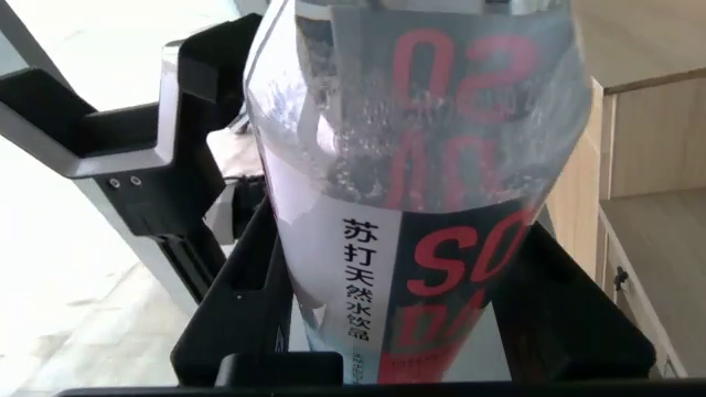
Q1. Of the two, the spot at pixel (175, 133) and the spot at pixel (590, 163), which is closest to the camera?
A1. Measured from the camera, the closer of the spot at pixel (175, 133) and the spot at pixel (590, 163) is the spot at pixel (175, 133).

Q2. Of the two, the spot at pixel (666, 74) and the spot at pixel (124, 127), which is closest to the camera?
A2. Measured from the camera, the closer of the spot at pixel (666, 74) and the spot at pixel (124, 127) is the spot at pixel (124, 127).

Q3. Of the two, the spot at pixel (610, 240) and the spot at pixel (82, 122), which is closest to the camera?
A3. Measured from the camera, the closer of the spot at pixel (610, 240) and the spot at pixel (82, 122) is the spot at pixel (82, 122).

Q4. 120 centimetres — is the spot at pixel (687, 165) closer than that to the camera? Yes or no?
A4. yes

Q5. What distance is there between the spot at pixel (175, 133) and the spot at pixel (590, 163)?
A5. The vector from the spot at pixel (175, 133) to the spot at pixel (590, 163) has a length of 81 centimetres.

